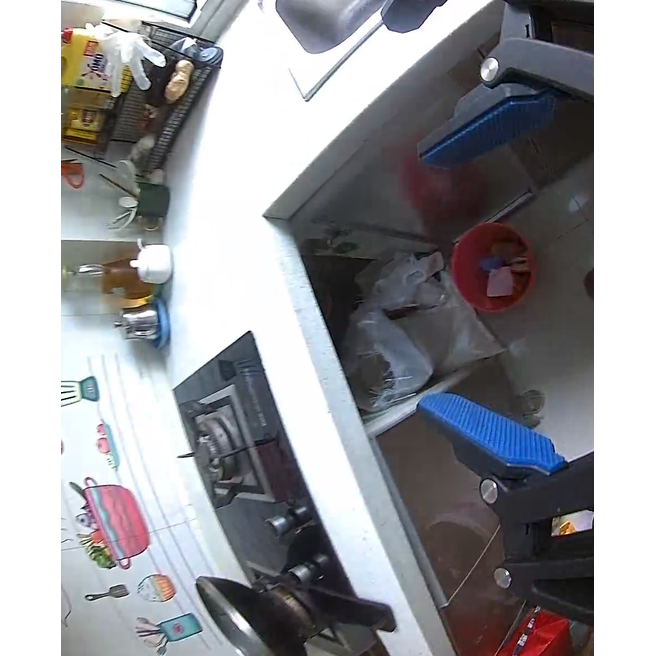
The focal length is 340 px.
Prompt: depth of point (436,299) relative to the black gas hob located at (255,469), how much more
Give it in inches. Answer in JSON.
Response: {"result_in": 15.8}

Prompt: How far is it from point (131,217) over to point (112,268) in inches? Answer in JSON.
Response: {"result_in": 5.4}

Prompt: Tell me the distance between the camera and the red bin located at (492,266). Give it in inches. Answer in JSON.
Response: {"result_in": 32.2}

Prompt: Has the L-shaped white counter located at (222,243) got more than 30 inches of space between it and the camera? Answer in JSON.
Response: {"result": false}

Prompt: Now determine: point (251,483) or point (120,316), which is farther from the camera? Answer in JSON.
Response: {"result": "point (120,316)"}

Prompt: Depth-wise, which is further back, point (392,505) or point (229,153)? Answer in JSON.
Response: {"result": "point (229,153)"}

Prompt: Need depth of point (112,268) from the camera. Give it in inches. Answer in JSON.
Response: {"result_in": 27.2}

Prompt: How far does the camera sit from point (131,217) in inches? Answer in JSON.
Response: {"result_in": 25.6}

